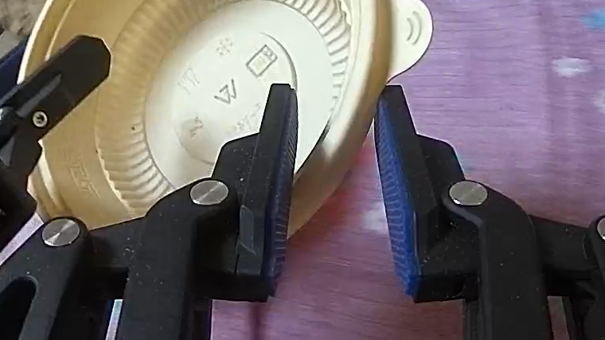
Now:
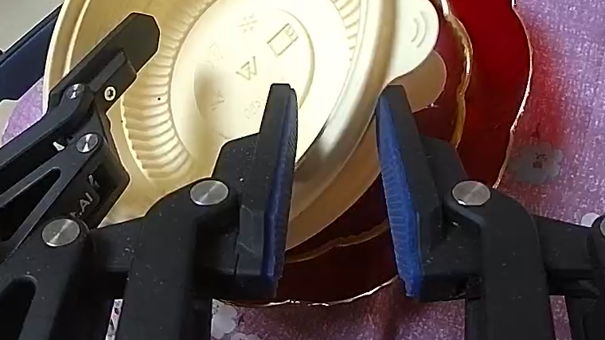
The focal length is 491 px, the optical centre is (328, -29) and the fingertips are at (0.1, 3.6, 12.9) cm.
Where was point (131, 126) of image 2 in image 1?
[107, 158]
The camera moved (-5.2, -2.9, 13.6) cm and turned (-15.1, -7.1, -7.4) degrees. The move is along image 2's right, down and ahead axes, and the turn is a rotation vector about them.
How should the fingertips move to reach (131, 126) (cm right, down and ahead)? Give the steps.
In image 1: (107, 158)
Lens distortion: too large to triangulate
Estimated depth ≈ 18.7 cm
Right of the camera ≈ -8.3 cm
Down from the camera ≈ 6.5 cm
Offset = (right, down, depth) - fingertips = (-8.3, 6.5, 18.7) - (0.1, 3.6, 12.9) = (-8.4, 2.9, 5.8) cm
If I closed now, would that point be between the fingertips? no
